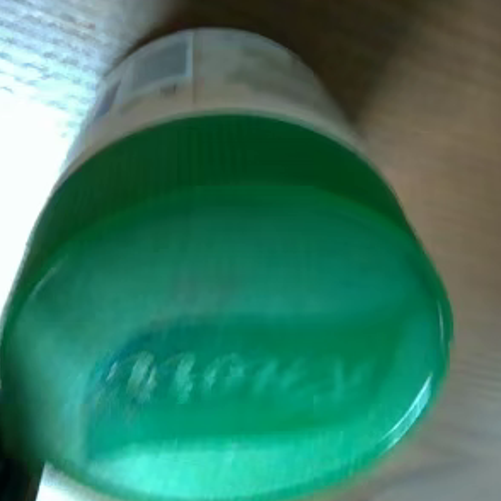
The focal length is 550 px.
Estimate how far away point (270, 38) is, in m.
0.139
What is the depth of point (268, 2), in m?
0.134
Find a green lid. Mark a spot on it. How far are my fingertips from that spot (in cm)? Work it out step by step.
Where the fingertips would meet: pixel (307, 420), depth ≈ 9.5 cm
Green lid: pixel (224, 341), depth ≈ 7.5 cm
Ahead = object depth - fingertip depth = 7.5 - 9.5 = -2.0 cm
Right of the fingertips ≈ -1.1 cm
Down from the fingertips ≈ -1.8 cm
Straight-line distance = √(ahead² + right² + down²) = √((-2.0)² + (-1.1)² + (-1.8)²) = 2.9 cm
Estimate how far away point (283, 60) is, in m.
0.129
